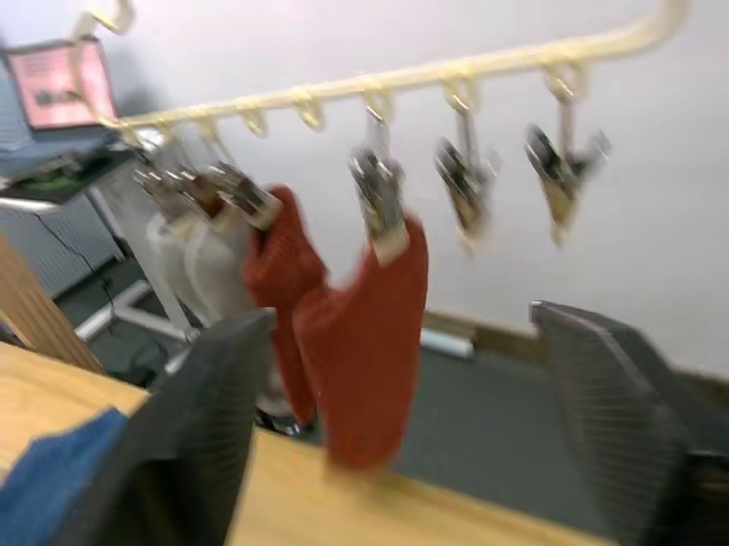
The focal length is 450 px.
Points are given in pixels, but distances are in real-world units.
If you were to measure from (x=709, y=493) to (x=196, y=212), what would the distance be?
27.8cm

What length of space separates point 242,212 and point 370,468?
0.616ft

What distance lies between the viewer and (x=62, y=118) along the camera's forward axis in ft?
4.065

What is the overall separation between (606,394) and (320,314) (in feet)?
0.481

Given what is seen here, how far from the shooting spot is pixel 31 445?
1.224 feet

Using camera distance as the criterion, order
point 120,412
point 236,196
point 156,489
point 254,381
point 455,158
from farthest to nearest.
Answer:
point 120,412
point 236,196
point 455,158
point 254,381
point 156,489

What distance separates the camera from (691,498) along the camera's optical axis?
0.203 feet

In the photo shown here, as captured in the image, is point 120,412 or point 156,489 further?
point 120,412

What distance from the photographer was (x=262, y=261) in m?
0.268

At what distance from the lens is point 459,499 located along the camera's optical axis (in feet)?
1.025

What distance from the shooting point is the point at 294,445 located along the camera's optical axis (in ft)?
1.171

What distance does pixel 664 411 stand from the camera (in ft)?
0.212

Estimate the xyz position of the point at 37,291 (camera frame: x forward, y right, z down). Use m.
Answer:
(0.485, -0.362, 0.024)

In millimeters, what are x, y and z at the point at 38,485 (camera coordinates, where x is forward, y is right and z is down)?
(341, -254, 167)

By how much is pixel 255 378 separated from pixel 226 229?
0.678 feet

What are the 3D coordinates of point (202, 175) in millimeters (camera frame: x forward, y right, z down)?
(256, -94, -55)

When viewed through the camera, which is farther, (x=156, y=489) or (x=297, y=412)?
(x=297, y=412)

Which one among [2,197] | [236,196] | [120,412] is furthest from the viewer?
[2,197]

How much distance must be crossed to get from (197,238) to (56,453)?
0.241 m

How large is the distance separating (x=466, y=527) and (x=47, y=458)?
1.098 ft

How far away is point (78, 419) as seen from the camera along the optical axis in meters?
0.401

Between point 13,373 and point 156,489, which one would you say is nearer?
point 156,489

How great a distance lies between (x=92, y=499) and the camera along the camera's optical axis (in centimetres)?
5.8
